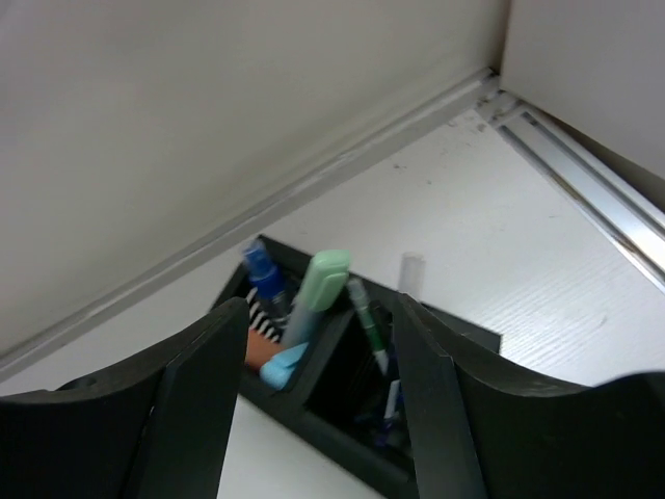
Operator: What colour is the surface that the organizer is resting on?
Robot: White
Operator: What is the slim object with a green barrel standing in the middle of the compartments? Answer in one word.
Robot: Pen
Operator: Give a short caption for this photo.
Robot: Gripper above a desk organizer
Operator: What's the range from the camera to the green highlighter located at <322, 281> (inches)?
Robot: Roughly 9.4 in.
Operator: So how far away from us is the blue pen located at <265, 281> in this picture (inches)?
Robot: Roughly 11.5 in.
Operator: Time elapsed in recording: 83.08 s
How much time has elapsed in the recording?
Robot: The elapsed time in the recording is 83.08 s.
